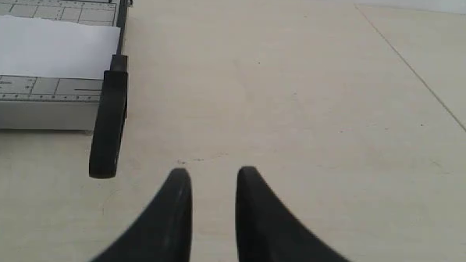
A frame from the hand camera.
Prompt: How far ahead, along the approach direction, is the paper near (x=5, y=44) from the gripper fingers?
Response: Close to 29.2cm.

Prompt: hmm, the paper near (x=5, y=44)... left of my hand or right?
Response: Left!

